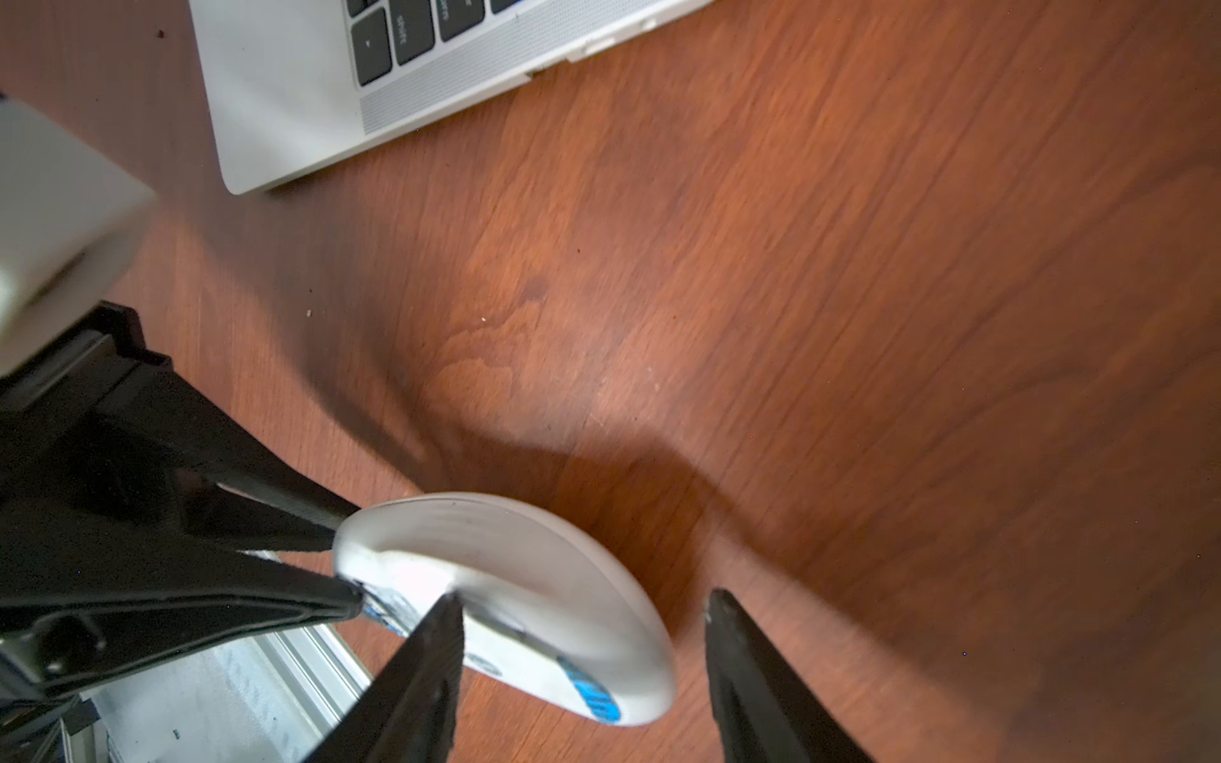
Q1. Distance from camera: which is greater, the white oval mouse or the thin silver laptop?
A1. thin silver laptop

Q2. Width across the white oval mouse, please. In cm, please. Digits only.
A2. 4.7

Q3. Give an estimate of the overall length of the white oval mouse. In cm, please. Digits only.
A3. 9.9

